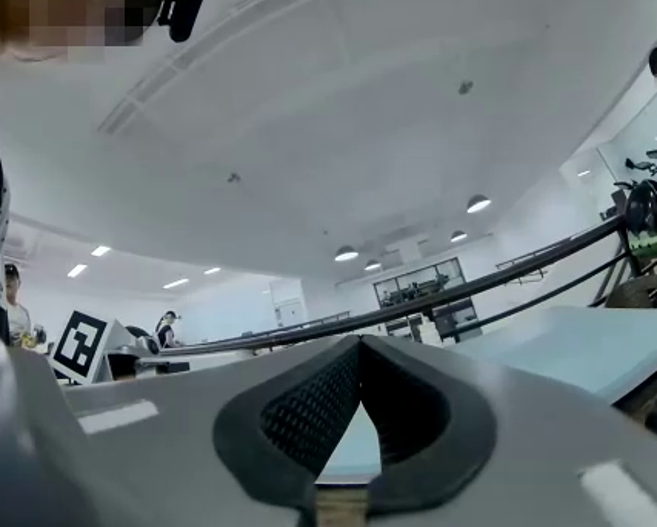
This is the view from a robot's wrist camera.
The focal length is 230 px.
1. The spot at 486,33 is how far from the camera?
5.2 feet
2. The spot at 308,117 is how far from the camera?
9.3 feet
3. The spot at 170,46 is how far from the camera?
4.6 feet
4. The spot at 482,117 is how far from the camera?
9.6 feet
